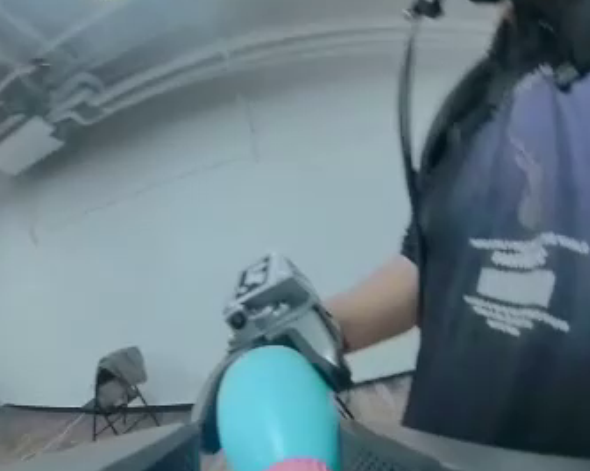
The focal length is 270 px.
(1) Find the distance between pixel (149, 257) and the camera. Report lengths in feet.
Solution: approx. 8.0 feet
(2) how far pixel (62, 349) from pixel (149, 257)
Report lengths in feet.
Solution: approx. 5.8 feet
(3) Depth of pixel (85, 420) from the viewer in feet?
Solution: approx. 6.8 feet
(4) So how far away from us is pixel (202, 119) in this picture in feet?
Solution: approx. 8.3 feet
